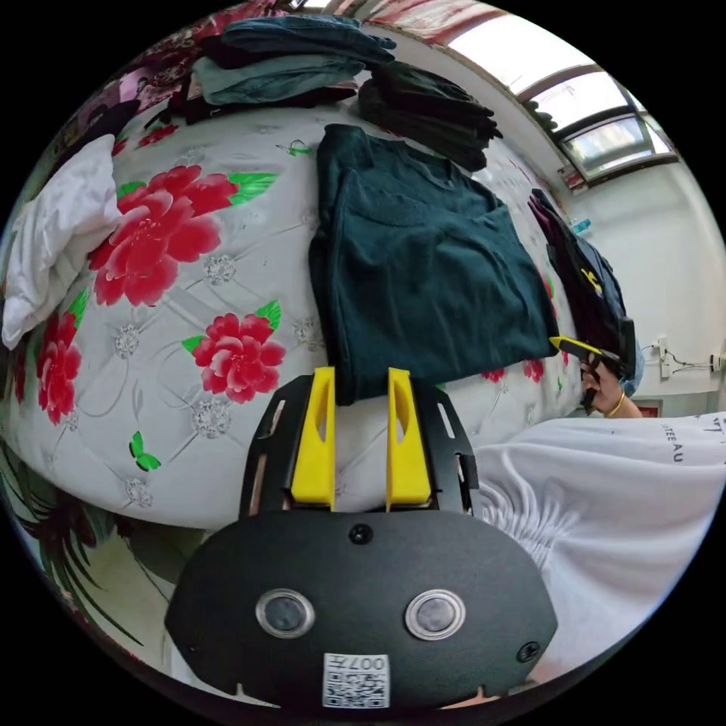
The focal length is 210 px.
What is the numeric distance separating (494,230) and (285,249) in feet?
1.726

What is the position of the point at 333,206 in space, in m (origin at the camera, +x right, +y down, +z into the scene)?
(-0.042, -0.221, 0.238)

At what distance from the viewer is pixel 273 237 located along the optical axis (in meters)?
0.230

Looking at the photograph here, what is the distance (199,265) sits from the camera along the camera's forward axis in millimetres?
191

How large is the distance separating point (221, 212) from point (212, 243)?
54 millimetres

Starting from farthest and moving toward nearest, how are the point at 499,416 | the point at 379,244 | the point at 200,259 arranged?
the point at 499,416 > the point at 379,244 > the point at 200,259

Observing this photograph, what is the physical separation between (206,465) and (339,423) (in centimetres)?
15.8

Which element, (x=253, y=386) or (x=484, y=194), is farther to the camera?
(x=484, y=194)

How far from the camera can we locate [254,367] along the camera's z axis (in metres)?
0.213

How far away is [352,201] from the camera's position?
0.868ft

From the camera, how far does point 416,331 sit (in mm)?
290

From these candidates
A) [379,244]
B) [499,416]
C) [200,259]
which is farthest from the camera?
[499,416]

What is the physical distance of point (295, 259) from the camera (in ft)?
0.791

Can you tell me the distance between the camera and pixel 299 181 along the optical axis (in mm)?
247

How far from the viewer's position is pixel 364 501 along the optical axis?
0.799 ft

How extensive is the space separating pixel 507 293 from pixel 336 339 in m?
0.396

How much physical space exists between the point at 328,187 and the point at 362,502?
0.433 meters

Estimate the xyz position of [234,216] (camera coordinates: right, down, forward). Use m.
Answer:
(-0.173, -0.203, 0.208)

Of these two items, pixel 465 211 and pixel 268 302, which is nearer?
pixel 268 302

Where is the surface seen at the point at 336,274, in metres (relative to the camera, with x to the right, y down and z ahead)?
(-0.034, -0.114, 0.241)

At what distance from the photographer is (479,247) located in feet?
1.197

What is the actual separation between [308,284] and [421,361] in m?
0.180

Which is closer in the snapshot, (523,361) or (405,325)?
(405,325)
